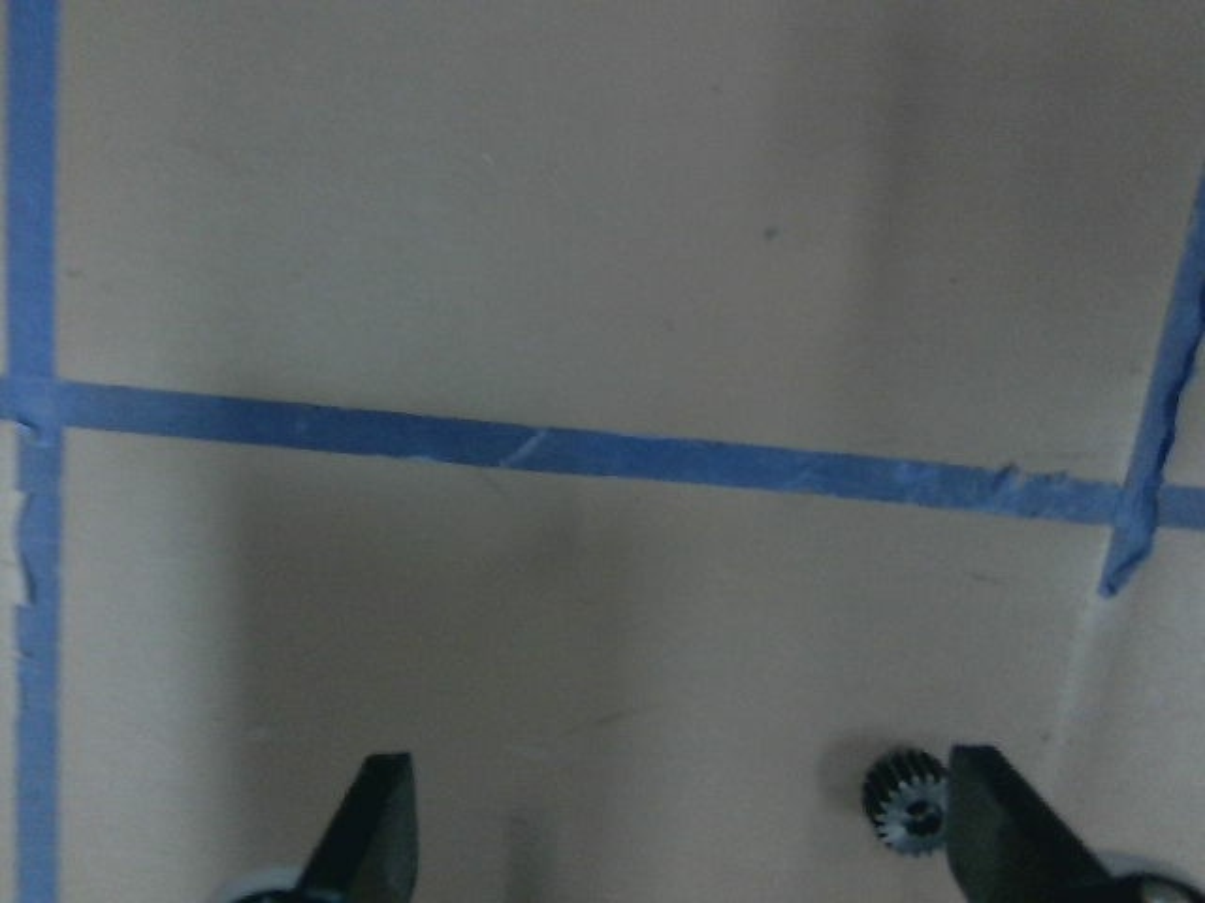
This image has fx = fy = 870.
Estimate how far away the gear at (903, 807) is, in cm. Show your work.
Physical span: about 2.5 cm
Opposite edges: (903, 749), (903, 855)
Span in pixels = 855 - 749 = 106 px
Depth = focal length * physical span / span in pixels = 870 * 2.5 / 106 = 20.5 cm
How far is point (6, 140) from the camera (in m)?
0.17
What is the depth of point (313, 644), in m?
0.19
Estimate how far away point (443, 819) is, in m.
0.20
